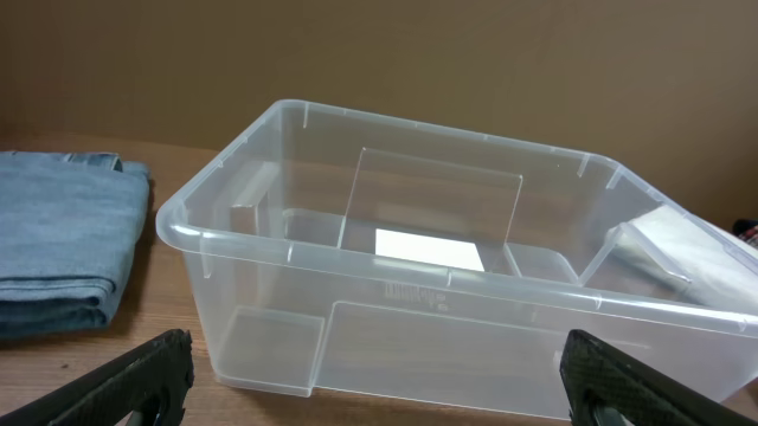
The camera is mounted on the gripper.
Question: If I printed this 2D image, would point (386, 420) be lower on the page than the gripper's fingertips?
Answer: yes

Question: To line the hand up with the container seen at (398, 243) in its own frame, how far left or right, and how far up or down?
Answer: right: 20 millimeters; down: 153 millimeters

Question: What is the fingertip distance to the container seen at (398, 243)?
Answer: 347 millimeters

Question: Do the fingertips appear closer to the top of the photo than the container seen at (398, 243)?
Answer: no

